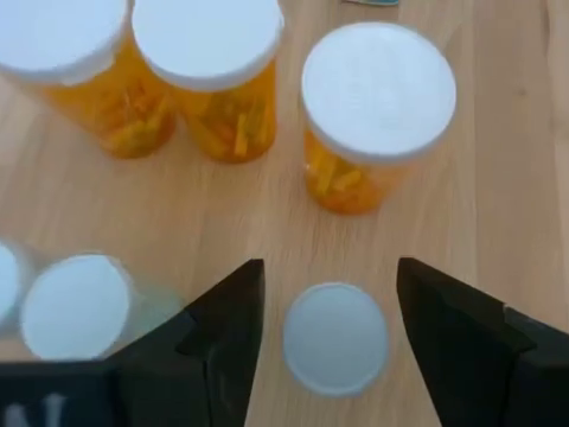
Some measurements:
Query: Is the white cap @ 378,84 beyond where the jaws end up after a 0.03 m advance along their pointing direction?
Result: no
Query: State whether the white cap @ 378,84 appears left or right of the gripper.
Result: For alignment with the white cap @ 378,84, the direction of travel is right.
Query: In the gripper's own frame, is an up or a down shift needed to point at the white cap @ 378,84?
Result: In gripper coordinates, pointing straight at the white cap @ 378,84 requires the gripper to move up.
